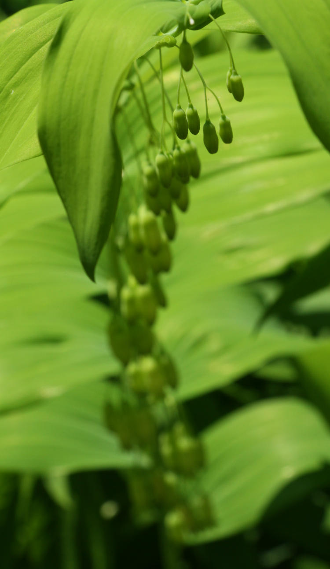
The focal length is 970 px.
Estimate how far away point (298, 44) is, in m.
0.17
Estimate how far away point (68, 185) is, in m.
0.18
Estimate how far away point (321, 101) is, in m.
0.17
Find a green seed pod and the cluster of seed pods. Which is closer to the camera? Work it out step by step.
Green seed pod: at (149, 230), depth ≈ 25.5 cm
Cluster of seed pods: at (143, 315), depth ≈ 28.7 cm
Comparison: 25.5 < 28.7
Closer to the camera: green seed pod
